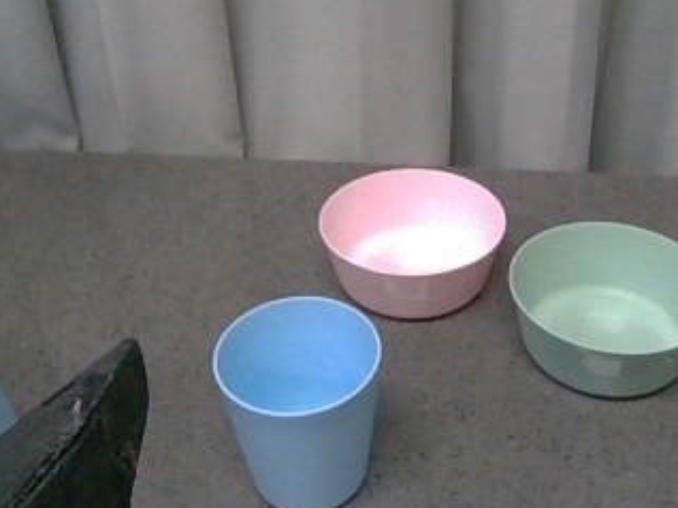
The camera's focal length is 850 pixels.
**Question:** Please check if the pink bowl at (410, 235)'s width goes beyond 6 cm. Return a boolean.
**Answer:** true

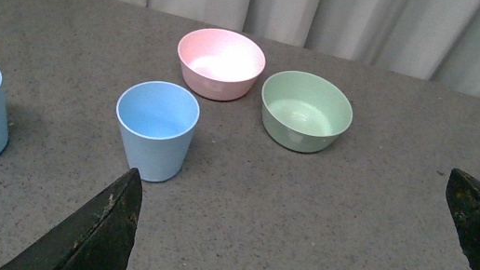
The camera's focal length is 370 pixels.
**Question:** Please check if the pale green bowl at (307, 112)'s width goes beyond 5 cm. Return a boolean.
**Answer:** true

